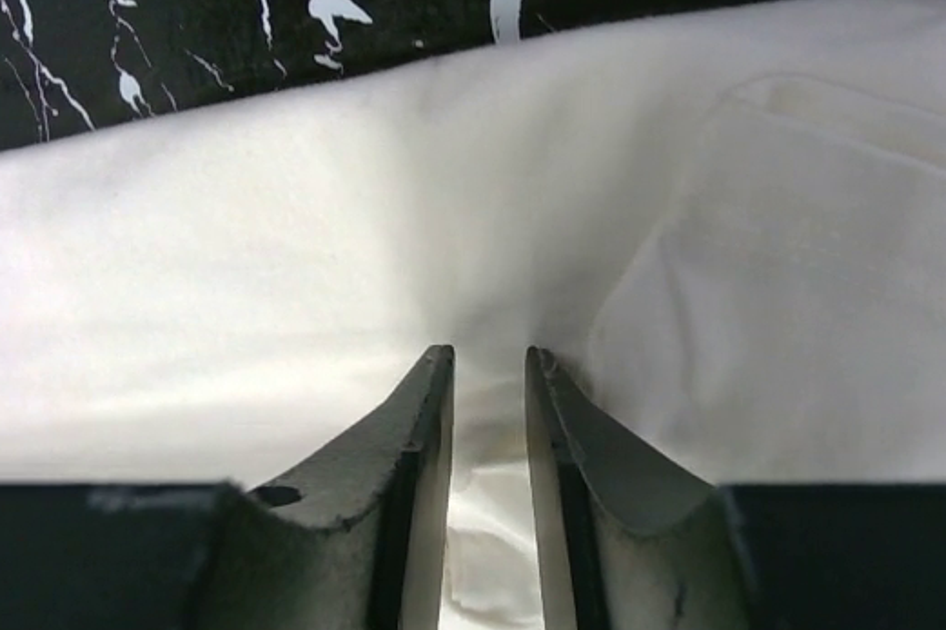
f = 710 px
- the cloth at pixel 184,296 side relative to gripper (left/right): Left
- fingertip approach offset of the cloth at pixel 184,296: 0.023 metres
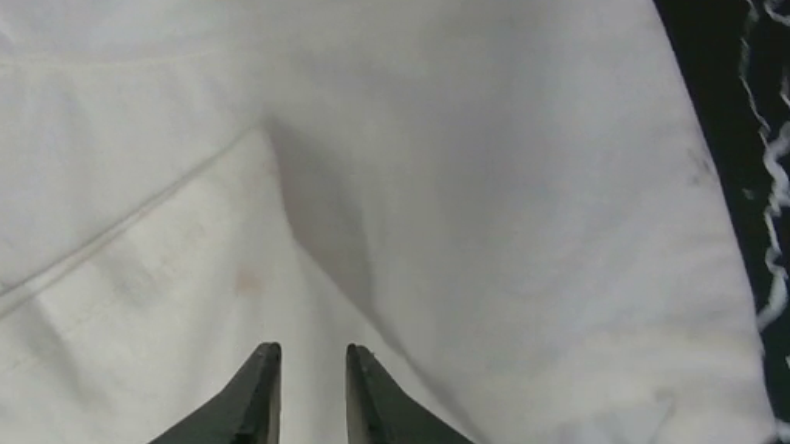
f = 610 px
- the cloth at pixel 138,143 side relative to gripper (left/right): Left
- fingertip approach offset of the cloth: 0.084 metres
